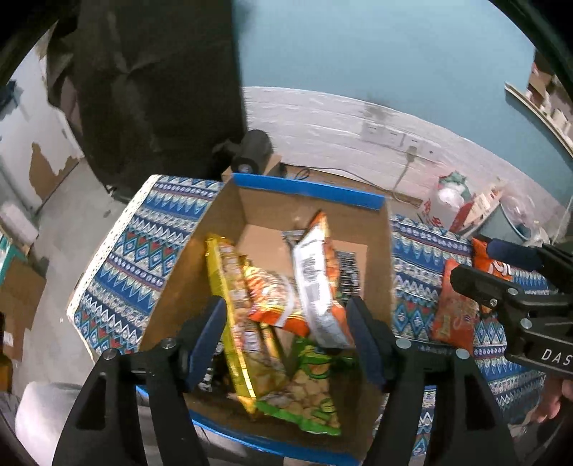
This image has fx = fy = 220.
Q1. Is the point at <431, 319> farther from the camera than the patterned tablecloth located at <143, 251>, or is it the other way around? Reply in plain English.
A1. The patterned tablecloth located at <143, 251> lies farther out.

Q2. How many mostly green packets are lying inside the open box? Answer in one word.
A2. One

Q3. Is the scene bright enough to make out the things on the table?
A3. Yes, it's well lit

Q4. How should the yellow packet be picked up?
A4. Gently, without crushing it

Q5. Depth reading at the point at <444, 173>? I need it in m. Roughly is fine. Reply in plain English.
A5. Maybe 0.73m.

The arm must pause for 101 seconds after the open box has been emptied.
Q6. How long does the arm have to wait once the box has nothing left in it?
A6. It has to wait 101 seconds.

